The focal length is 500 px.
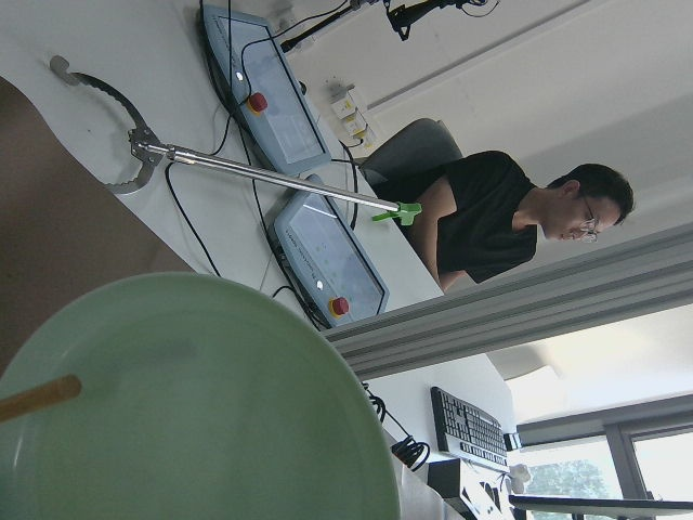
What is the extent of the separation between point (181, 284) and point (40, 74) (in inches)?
17.91

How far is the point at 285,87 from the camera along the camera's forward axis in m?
0.935

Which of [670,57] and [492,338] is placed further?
[670,57]

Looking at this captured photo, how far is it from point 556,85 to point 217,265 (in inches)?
80.06

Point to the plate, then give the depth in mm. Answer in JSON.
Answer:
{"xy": [196, 411], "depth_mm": 213}

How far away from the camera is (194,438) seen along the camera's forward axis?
212mm

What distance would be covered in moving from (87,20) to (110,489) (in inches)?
23.33

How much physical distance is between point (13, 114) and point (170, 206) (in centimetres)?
26.8

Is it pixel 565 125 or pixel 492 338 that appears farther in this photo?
pixel 565 125

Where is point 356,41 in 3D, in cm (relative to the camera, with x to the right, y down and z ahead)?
(4.5, -95.7, 218.3)

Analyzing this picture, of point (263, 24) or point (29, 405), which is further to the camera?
point (263, 24)

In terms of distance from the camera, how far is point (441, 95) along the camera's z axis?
2.322 m

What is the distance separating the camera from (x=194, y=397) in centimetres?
21.4

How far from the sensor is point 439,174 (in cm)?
158.7

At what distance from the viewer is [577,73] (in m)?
2.148

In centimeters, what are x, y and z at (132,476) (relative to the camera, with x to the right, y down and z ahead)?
(-9.0, 9.0, 21.1)

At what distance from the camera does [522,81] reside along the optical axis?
2213mm

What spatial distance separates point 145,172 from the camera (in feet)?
1.908
